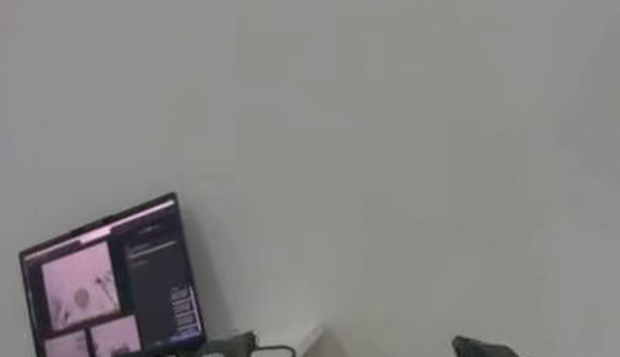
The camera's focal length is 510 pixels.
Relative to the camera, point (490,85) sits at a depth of 67.2 centimetres.
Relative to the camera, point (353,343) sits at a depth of 74.3 centimetres.
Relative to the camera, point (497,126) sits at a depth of 66.7 centimetres.
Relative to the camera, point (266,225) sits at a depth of 80.7 centimetres.
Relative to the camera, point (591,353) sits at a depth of 60.8 centimetres.
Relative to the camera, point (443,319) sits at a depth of 68.7 centimetres.
